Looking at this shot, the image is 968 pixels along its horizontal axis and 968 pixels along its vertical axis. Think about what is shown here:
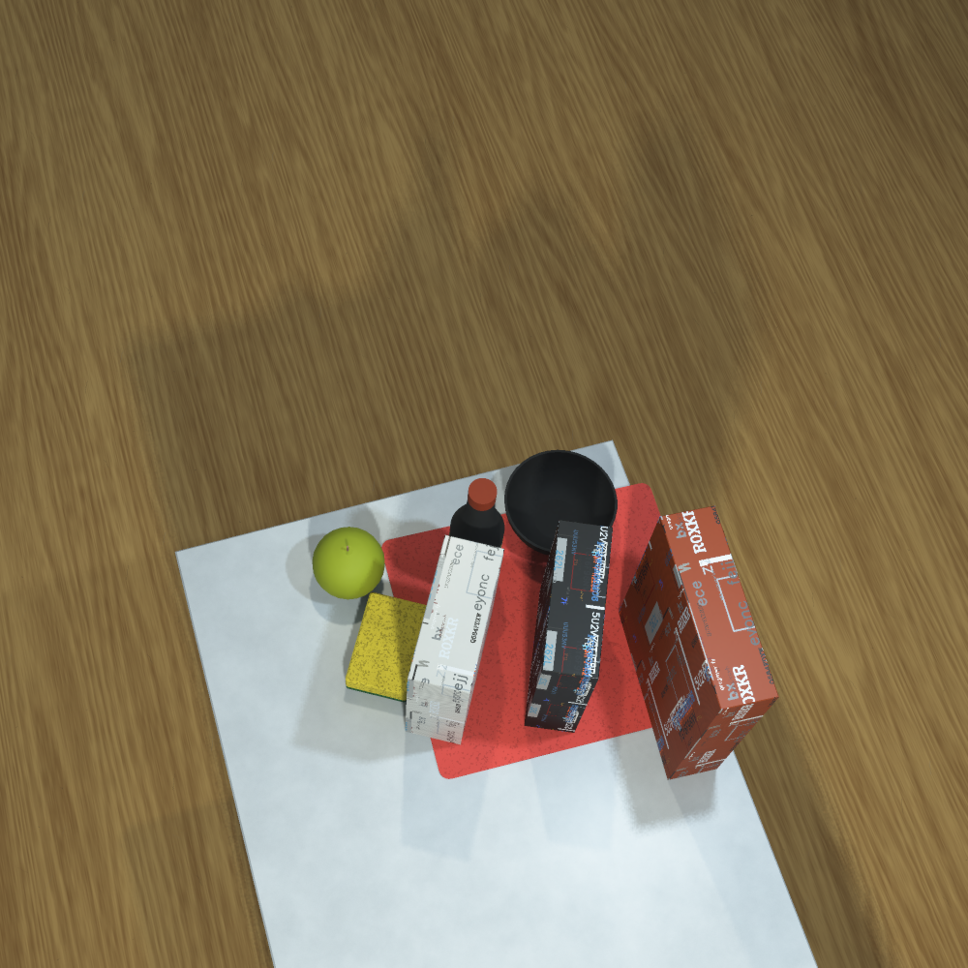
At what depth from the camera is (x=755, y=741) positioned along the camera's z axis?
2220 millimetres

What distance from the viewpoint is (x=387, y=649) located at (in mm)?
1587

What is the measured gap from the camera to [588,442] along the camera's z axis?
242.9 centimetres

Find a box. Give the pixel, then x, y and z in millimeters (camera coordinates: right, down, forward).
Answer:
[695, 644], at (205, 155, 1365)

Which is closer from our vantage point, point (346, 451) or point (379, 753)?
point (379, 753)

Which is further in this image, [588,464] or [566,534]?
[588,464]

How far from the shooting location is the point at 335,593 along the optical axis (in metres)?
1.602

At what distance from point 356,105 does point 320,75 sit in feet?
0.330

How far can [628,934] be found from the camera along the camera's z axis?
4.926 feet

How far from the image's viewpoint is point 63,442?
236.7cm

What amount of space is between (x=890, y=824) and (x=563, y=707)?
909mm

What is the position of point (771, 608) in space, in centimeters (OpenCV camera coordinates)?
(47.5, 20.5, 231.9)

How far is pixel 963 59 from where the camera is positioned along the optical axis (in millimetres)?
2859

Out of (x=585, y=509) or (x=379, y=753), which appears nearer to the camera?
(x=379, y=753)

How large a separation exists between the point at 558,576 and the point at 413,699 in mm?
197

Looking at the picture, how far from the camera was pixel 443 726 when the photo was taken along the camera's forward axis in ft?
5.003

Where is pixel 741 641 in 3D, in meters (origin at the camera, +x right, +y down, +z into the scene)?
(0.248, 0.151, 1.353)

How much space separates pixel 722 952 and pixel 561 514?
530mm
